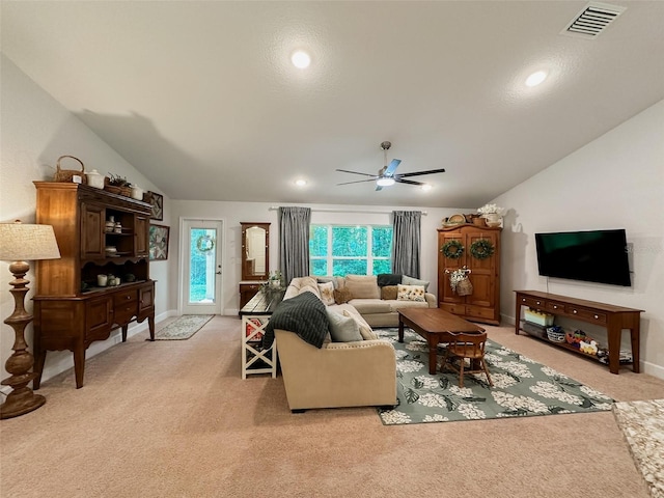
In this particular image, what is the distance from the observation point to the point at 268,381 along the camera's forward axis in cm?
287

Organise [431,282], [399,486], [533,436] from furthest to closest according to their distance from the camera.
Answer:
[431,282], [533,436], [399,486]

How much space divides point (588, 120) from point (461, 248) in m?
2.53

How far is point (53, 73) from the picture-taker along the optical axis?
8.51 feet

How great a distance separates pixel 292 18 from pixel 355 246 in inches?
170

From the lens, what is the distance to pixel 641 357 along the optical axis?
10.4ft

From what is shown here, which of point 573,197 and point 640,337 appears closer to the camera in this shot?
point 640,337

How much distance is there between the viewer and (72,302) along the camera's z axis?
263 cm

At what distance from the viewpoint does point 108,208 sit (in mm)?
3111

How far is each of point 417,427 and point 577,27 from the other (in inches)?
139

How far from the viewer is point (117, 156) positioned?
3877 millimetres

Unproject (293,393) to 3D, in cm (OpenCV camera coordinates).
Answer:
(-33, 121, 227)

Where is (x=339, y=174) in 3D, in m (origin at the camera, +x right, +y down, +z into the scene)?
(0.13, -1.26, 4.62)

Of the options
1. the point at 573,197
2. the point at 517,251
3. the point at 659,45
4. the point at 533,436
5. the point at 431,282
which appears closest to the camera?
the point at 533,436

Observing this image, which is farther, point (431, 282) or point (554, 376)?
point (431, 282)

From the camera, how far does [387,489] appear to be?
1.59 meters

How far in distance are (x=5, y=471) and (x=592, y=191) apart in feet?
21.1

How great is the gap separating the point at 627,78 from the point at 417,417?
3.96 metres

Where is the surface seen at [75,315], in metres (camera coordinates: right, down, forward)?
(-2.50, 0.65, 2.64)

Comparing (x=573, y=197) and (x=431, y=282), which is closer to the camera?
(x=573, y=197)

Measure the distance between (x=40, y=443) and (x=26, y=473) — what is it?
0.32m

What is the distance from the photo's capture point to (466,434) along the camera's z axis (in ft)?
6.75

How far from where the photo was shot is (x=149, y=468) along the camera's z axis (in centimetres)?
173
